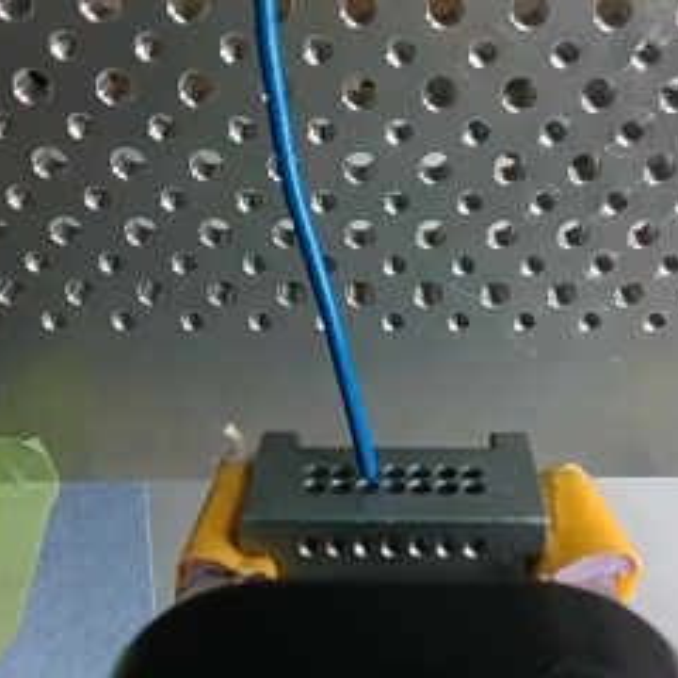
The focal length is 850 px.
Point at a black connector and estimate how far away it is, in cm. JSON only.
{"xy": [391, 507], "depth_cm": 11.8}
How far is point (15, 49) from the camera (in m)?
0.204
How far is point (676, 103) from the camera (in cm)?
22.0
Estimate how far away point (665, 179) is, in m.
0.231
